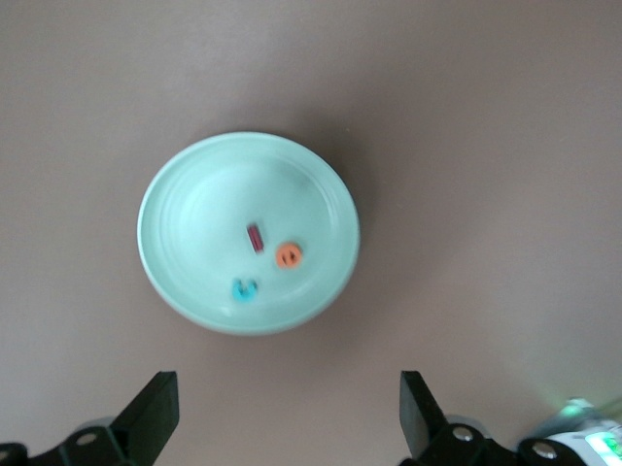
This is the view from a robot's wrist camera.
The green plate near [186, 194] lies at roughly 13 inches from the camera.
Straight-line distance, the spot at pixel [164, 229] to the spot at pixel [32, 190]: 4 inches.
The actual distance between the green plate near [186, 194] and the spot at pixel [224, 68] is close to 4 inches.
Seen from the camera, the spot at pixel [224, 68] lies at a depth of 12 inches.
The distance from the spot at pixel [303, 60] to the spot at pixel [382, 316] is 11 inches.
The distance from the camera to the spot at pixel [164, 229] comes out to 13 inches.
